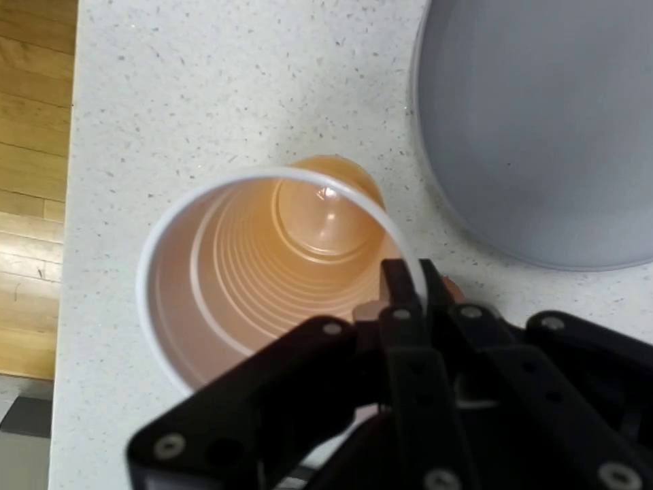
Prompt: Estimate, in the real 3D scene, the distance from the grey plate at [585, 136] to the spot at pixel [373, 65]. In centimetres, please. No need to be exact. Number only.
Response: 14

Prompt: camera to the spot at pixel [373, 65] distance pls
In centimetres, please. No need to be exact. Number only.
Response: 27

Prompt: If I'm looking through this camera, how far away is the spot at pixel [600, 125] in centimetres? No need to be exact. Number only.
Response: 30

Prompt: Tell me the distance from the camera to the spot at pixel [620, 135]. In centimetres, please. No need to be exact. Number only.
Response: 30

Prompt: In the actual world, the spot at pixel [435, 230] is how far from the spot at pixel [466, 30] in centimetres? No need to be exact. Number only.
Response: 12

